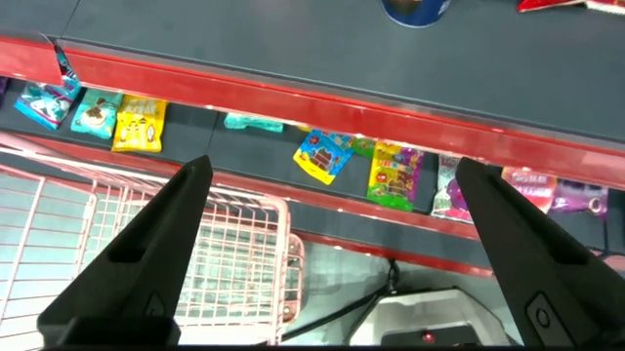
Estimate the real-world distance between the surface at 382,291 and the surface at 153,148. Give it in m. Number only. 0.801
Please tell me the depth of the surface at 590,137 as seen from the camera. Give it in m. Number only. 0.288
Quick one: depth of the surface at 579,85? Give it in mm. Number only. 305
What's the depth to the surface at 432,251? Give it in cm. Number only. 100.2
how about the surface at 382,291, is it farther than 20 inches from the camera Yes.
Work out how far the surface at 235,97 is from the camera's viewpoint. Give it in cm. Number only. 32.0
